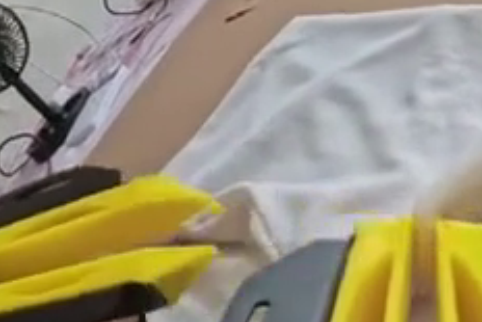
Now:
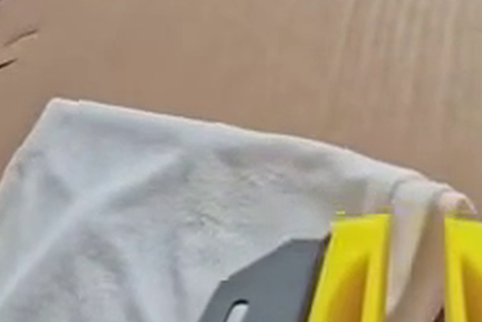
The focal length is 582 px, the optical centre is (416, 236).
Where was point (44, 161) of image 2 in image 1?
[285, 55]
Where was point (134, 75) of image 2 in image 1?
[370, 1]
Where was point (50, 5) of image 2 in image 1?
out of view
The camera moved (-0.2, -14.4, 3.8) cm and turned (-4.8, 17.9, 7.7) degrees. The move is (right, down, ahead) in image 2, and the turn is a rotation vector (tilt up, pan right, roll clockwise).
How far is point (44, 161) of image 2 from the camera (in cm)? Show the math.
Same point in image 1: (285, 55)
Lens distortion: too large to triangulate
Depth: about 46.6 cm
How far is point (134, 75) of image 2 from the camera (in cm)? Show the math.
Same point in image 1: (370, 1)
Lens distortion: too large to triangulate
Depth: about 54.4 cm
